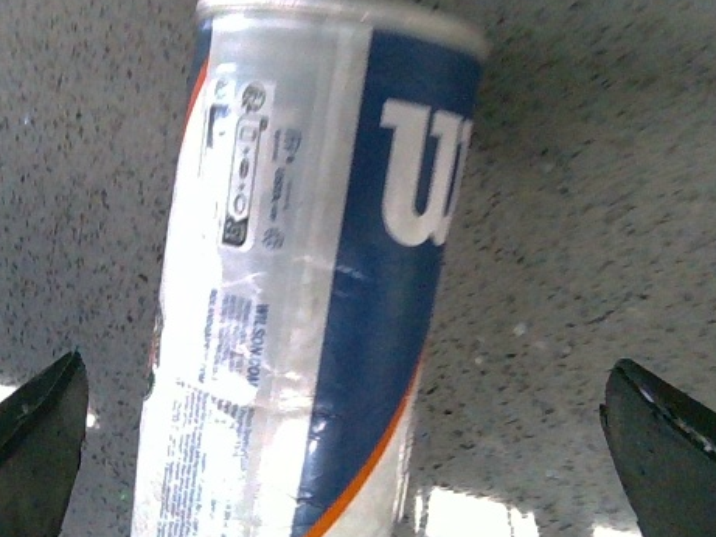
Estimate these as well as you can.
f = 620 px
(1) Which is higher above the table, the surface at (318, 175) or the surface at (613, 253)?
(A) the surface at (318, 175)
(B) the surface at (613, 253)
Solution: (A)
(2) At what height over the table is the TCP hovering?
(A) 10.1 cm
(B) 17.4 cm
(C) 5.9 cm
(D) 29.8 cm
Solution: (A)
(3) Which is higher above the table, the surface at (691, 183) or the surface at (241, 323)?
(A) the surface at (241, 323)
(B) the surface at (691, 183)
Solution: (A)
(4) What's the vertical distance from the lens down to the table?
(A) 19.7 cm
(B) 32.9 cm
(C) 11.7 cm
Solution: (A)
